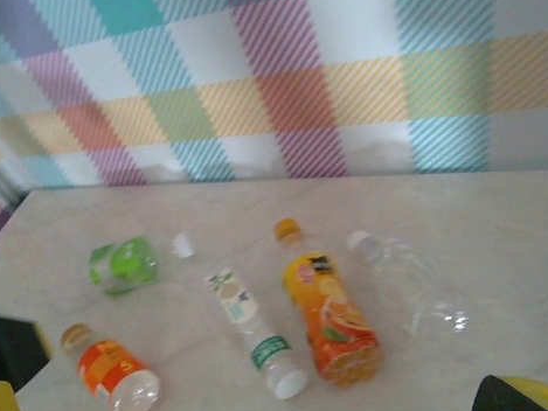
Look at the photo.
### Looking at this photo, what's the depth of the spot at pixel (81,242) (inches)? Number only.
28.6

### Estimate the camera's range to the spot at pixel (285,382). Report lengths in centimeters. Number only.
42.1

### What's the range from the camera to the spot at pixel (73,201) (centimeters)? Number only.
81.9

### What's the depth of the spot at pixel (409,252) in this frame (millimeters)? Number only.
530

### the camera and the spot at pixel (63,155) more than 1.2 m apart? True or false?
False

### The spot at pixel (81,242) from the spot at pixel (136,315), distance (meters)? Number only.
0.215

